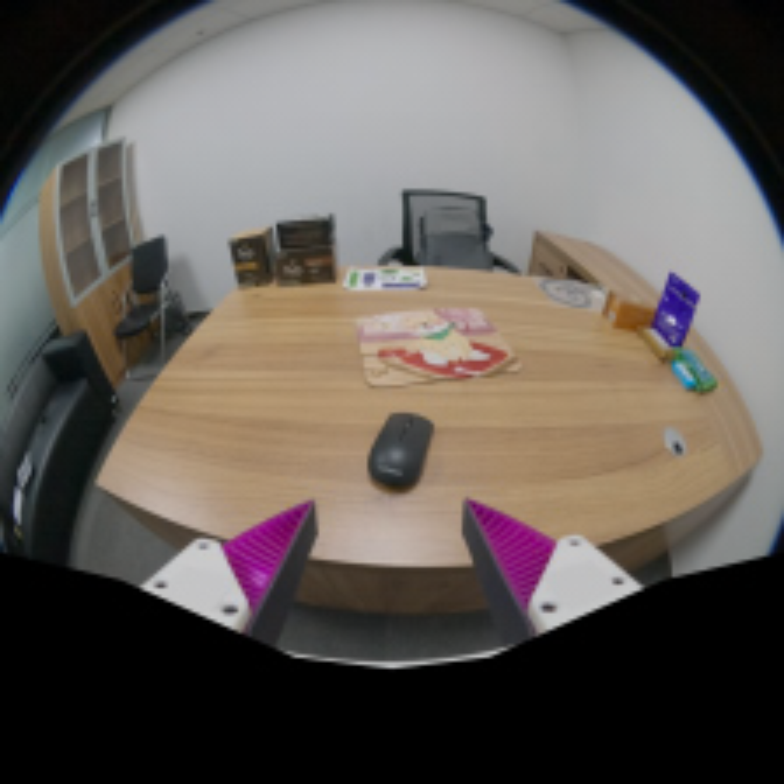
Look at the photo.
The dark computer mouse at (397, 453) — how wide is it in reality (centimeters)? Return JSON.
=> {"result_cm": 5.4}
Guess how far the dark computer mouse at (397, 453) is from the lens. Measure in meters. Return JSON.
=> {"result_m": 0.322}
